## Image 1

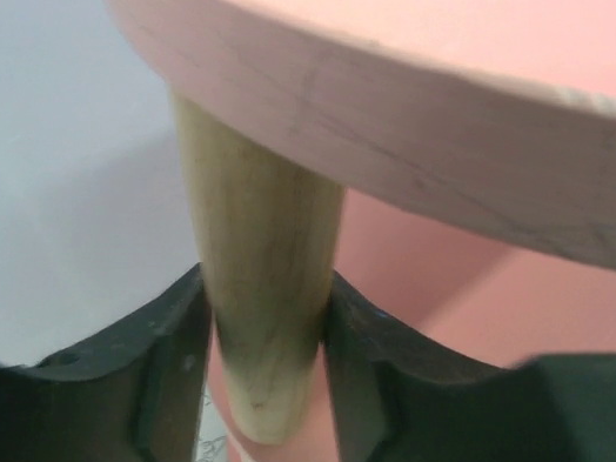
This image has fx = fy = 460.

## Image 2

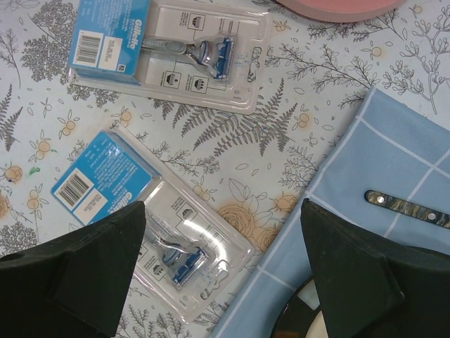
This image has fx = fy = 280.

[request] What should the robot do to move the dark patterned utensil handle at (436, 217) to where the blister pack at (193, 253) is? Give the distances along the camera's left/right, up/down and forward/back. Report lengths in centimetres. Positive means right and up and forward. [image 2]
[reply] (-21.9, -3.6, +2.0)
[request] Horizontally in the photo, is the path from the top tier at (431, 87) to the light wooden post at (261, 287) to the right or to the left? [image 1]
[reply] left
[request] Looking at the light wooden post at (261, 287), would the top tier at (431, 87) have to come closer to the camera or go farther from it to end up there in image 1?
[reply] farther
